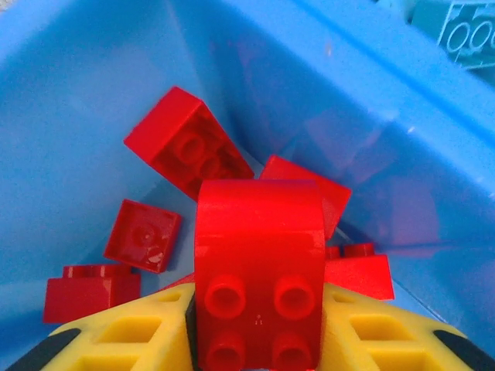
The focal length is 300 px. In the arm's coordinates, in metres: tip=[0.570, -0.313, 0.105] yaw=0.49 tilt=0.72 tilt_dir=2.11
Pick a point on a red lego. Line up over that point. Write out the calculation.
Red lego: pixel (179, 139)
Spot straight below the gripper: (255, 300)
Error right in the picture ≈ -0.029 m
Error up in the picture ≈ 0.058 m
Picture right, in the arm's axes = (cos(yaw), sin(yaw)) = (cos(0.49), sin(0.49)) = (0.882, 0.471)
Picture up, in the arm's axes = (-sin(yaw), cos(yaw)) = (-0.471, 0.882)
Move = error right × picture right + error up × picture up = -0.029 × (0.882, 0.471) + 0.058 × (-0.471, 0.882) = (-0.053, 0.037) m
Goal = tip + move = (0.570, -0.313) + (-0.053, 0.037) = (0.517, -0.276) m
Length of the move = √((-0.053)² + 0.037²) = 0.065 m
Lined up before the move (within 0.02 m)? 0.065 ≥ 0.02, so no
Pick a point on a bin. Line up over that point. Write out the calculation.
Bin: pixel (330, 85)
Spot straight below the gripper: (255, 300)
Error right in the picture ≈ 0.019 m
Error up in the picture ≈ 0.049 m
Picture right, in the arm's axes = (cos(yaw), sin(yaw)) = (cos(0.49), sin(0.49)) = (0.882, 0.471)
Picture up, in the arm's axes = (-sin(yaw), cos(yaw)) = (-0.471, 0.882)
Move = error right × picture right + error up × picture up = 0.019 × (0.882, 0.471) + 0.049 × (-0.471, 0.882) = (-0.006, 0.052) m
Goal = tip + move = (0.570, -0.313) + (-0.006, 0.052) = (0.564, -0.261) m
Length of the move = √((-0.006)² + 0.052²) = 0.052 m
Lined up before the move (within 0.02 m)? 0.052 ≥ 0.02, so no
